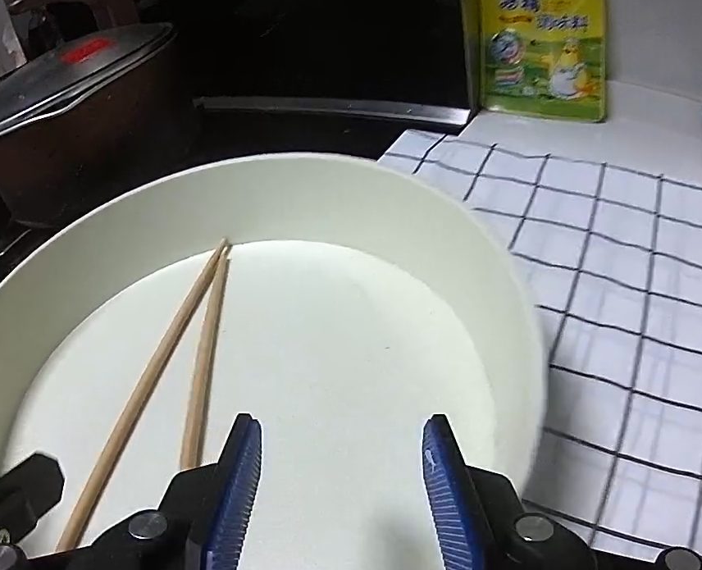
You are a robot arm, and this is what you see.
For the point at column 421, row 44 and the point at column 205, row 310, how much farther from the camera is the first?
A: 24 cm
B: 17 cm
B
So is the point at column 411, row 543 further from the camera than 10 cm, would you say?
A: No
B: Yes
B
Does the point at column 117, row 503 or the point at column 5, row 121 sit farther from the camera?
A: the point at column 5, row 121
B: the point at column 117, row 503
A
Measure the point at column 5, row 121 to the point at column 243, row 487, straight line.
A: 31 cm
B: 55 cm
A
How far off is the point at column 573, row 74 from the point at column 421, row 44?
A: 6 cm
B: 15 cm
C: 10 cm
B
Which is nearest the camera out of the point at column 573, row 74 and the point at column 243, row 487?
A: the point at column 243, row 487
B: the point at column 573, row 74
A
